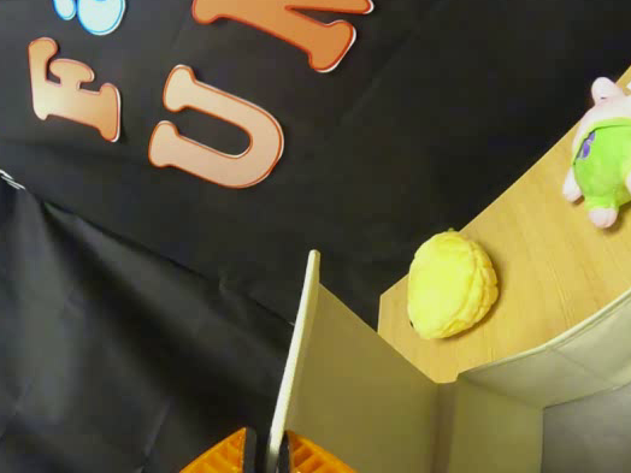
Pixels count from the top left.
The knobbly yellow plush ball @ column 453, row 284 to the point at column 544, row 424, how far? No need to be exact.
Looks like 26cm.
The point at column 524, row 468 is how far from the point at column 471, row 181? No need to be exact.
Looks like 62cm.
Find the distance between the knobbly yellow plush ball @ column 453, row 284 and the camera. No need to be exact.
Roughly 54cm from the viewpoint.
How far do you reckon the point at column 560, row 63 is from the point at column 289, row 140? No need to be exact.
Around 57cm.
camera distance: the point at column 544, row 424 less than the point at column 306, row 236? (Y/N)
Y
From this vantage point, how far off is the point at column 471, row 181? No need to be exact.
75cm.
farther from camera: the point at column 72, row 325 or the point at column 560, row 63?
That's the point at column 72, row 325.
